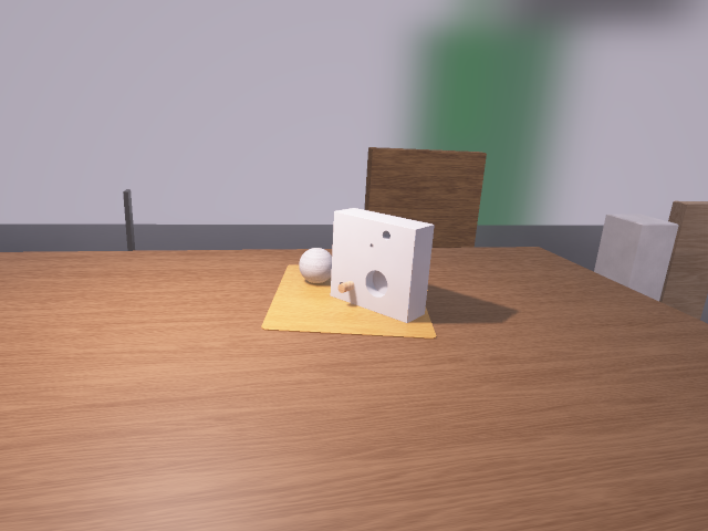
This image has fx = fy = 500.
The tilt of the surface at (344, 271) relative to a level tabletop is 90 deg.
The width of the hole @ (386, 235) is 1.6 cm.
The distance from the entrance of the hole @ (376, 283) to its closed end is 2.0 cm.
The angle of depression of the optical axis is 17 deg.
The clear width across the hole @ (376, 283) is 4.6 cm.
